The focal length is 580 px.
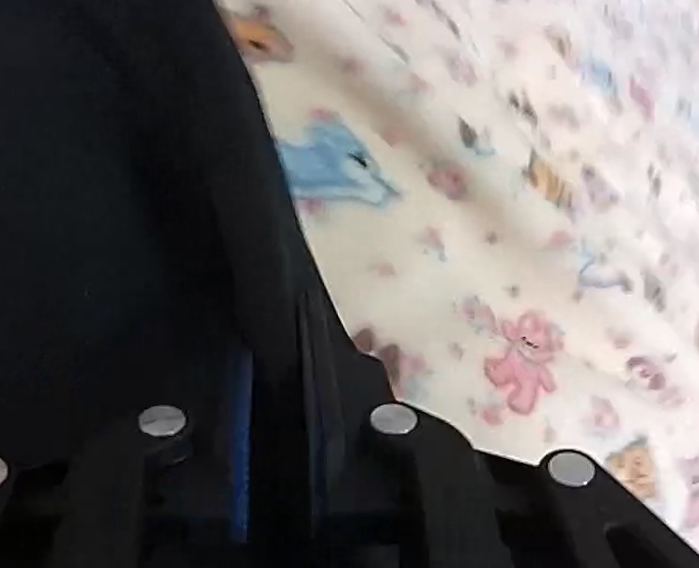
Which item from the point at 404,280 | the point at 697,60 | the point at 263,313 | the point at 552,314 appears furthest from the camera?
the point at 697,60

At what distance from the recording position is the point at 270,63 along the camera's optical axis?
0.601ft

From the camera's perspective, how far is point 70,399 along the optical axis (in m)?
0.113

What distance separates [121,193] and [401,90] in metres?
0.122

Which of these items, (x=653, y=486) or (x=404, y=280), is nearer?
(x=404, y=280)

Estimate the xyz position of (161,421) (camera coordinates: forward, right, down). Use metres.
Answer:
(0.082, -0.027, 0.021)

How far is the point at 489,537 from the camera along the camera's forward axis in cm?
6.5

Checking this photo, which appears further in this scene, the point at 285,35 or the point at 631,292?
the point at 631,292

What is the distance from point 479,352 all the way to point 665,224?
0.188 metres

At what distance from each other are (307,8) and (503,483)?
182 mm

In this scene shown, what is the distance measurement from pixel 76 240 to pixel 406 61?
5.96 inches

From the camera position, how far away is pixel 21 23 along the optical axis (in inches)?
4.98

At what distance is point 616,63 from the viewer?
38.2cm

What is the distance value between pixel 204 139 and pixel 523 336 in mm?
130

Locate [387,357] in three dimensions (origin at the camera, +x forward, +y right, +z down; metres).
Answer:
(0.168, 0.011, 0.022)

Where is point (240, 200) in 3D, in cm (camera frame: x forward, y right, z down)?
(13.1, -2.5, -1.9)

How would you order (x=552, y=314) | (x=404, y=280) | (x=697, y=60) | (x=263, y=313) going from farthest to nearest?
(x=697, y=60)
(x=552, y=314)
(x=404, y=280)
(x=263, y=313)

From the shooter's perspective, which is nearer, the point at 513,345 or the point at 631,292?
the point at 513,345

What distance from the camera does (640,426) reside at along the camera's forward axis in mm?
222

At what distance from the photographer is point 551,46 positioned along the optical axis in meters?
0.305

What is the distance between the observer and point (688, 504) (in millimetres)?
228

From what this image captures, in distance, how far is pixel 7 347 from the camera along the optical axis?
109 mm

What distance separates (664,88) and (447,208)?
13.98 inches
